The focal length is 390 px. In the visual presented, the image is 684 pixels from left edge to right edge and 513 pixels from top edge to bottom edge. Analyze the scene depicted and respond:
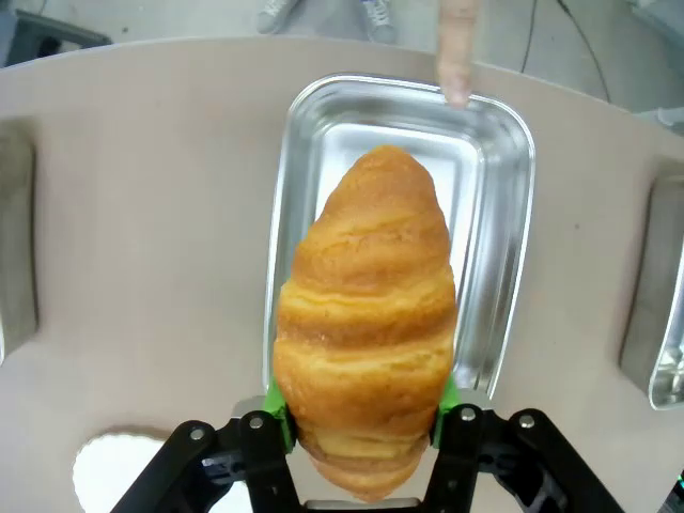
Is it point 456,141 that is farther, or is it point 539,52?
point 539,52

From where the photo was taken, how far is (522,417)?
96 millimetres

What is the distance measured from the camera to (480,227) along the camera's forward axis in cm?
23.1

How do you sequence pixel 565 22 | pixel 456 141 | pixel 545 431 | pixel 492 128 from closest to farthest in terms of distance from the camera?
pixel 545 431
pixel 492 128
pixel 456 141
pixel 565 22

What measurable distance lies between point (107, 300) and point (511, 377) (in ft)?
0.995

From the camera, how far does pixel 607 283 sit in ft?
0.799

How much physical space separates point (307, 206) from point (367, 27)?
1014 millimetres

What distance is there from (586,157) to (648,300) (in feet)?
0.386

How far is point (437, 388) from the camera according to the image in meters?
0.107

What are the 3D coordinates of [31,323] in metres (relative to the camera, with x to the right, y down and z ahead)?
(-0.251, 0.048, 0.236)

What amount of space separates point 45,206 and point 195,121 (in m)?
0.144

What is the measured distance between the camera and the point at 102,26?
3.358 ft

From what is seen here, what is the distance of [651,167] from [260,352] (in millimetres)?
329

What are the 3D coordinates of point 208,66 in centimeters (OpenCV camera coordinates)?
(-8.7, -12.8, 21.8)

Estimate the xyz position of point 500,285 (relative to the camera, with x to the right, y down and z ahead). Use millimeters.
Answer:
(87, 12, 200)

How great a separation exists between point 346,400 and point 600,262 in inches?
9.35

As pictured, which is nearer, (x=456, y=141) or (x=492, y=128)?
(x=492, y=128)

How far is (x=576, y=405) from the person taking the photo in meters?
0.263

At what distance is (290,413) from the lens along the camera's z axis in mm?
114

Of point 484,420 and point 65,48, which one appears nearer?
point 484,420

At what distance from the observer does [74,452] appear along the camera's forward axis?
27.4 centimetres

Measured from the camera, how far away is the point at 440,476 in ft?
0.262

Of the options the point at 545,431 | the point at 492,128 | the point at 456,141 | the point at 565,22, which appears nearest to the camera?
the point at 545,431
